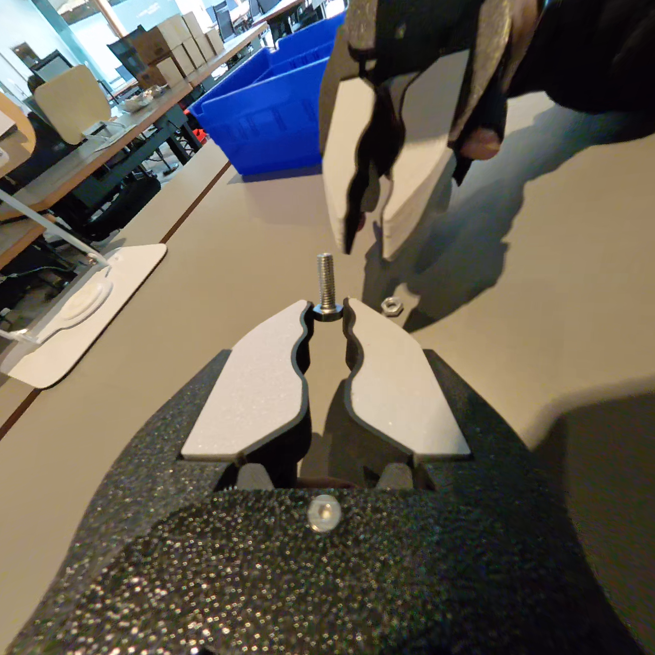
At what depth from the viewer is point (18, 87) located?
4.755 metres

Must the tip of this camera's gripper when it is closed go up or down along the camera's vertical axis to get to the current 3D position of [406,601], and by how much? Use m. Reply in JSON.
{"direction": "down", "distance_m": 0.050}

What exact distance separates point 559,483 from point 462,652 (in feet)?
0.396

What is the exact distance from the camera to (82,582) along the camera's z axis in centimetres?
4.5

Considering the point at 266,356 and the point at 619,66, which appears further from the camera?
the point at 619,66

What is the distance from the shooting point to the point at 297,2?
9.563 ft

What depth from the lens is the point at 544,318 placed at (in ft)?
0.530

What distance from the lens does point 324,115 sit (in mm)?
160

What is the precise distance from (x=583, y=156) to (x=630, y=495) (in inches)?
9.74

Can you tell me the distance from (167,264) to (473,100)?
37.3 centimetres

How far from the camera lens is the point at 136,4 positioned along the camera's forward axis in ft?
15.115

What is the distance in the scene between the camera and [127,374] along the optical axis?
0.267 meters

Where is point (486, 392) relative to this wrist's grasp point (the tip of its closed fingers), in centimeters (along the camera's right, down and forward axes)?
(8.7, 4.5, 0.6)

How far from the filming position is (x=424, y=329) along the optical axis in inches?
7.27

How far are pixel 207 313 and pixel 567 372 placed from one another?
11.11 inches

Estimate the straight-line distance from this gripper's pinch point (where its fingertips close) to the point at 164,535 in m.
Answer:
0.111

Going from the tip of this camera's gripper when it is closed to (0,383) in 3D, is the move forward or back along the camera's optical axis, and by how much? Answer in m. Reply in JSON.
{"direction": "forward", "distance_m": 0.199}

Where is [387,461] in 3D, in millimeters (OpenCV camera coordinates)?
(15, 32, 67)

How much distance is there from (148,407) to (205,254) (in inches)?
7.78

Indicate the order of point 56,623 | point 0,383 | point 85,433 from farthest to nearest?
1. point 0,383
2. point 85,433
3. point 56,623

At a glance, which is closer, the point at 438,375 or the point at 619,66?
the point at 438,375

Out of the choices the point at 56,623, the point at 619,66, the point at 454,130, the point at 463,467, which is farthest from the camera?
the point at 619,66

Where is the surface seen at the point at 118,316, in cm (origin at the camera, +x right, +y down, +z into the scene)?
(-25.5, -1.4, 33.6)

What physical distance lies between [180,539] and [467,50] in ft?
0.636

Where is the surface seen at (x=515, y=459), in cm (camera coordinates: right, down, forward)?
(4.3, 3.0, 6.4)

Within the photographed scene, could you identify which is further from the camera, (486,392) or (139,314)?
(139,314)

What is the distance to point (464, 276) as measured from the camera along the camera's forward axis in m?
0.197
